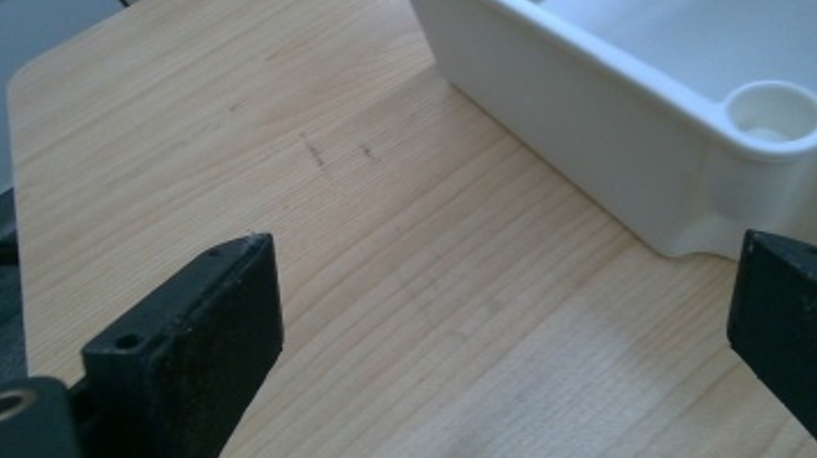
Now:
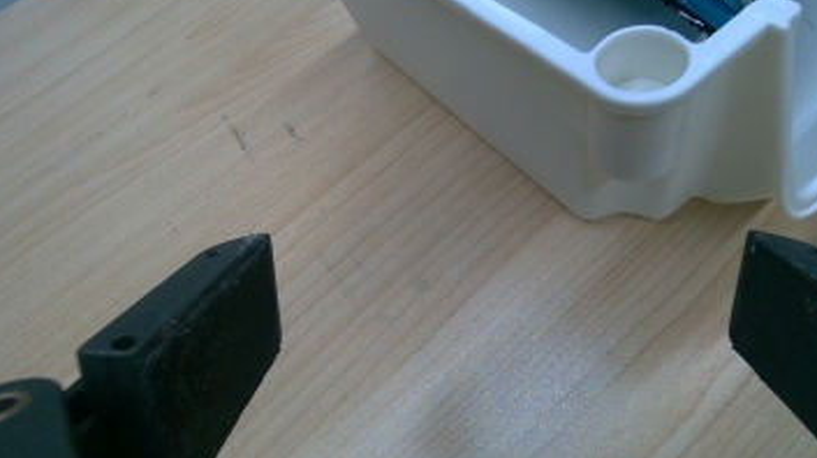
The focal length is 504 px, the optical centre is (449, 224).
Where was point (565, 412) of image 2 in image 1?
[638, 439]
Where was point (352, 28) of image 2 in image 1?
[428, 60]
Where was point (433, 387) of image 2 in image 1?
[506, 404]
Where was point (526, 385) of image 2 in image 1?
[598, 409]
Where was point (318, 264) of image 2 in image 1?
[392, 279]
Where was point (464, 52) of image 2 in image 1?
[560, 90]
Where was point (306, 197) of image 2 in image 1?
[381, 215]
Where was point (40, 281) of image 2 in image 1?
[123, 276]
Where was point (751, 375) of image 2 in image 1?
out of view
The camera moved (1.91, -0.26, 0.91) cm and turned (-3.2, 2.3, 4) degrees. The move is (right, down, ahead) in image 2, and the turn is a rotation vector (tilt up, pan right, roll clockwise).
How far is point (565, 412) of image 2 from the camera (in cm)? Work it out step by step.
Match in image 1: (638, 439)
Lens distortion: small
Without the rotation = (638, 439) rotated by (3.2, -2.3, -4) degrees = (625, 391)
Disparity in x = 625 − 565 = 60 px
Pixels from centre = 625 − 449 = 176 px
Depth = (focal length × move right − pixels from centre × move ahead) ÷ disparity = (504 × 1.91 − 176 × 0.91) ÷ 60 = (962.64 − 160.16) ÷ 60 = 802.48 ÷ 60 = 13.4 cm
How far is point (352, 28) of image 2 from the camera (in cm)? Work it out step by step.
Match in image 1: (428, 60)
Lens distortion: small
Without the rotation = (428, 60) rotated by (3.2, -2.3, -4) degrees = (394, 30)
Disparity in x = 394 − 352 = 42 px
Pixels from centre = 394 − 449 = -55 px
Depth = (focal length × move right − pixels from centre × move ahead) ÷ disparity = (504 × 1.91 − (-55) × 0.91) ÷ 42 = (962.64 − (-50.05)) ÷ 42 = 1012.69 ÷ 42 = 24.1 cm
